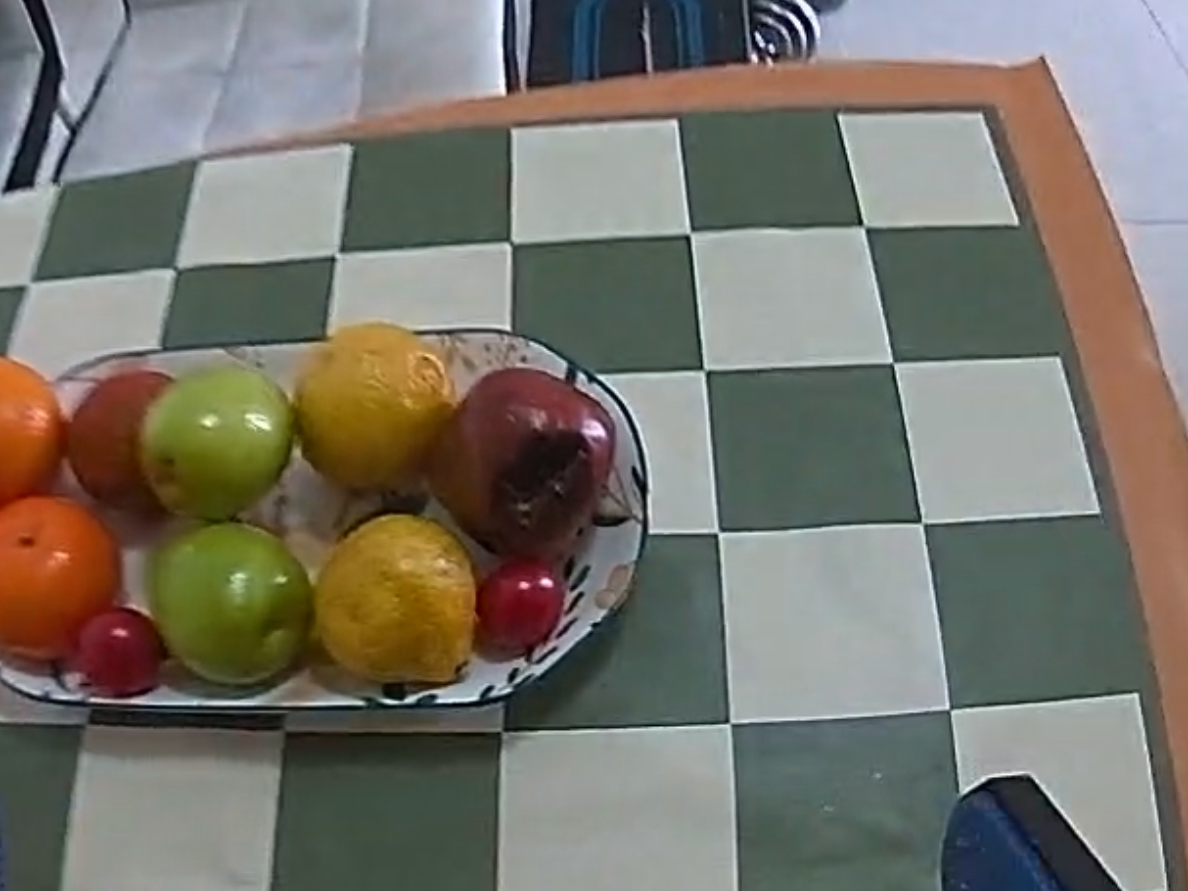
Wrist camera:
the red apple @ (525,455) width, estimated - 0.058 m.
the red apple @ (525,455) depth from viewpoint - 0.402 m.
range the red apple @ (525,455) to the oval patterned plate @ (611,553) - 0.054 m.
the oval patterned plate @ (611,553) distance to camera - 0.429 m.
